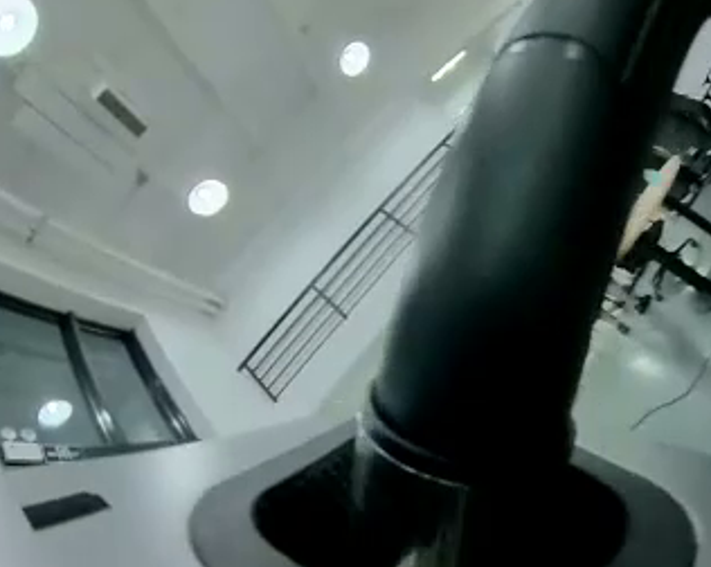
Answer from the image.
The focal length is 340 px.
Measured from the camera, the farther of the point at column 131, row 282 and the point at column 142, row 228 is the point at column 142, row 228.
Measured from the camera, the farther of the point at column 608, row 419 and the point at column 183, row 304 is the point at column 183, row 304.
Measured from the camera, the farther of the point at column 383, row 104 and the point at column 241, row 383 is the point at column 383, row 104.
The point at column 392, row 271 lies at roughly 15.6 feet from the camera.
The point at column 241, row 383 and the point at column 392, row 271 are 8.8 feet apart.
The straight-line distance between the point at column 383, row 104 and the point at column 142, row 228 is 14.8 feet.
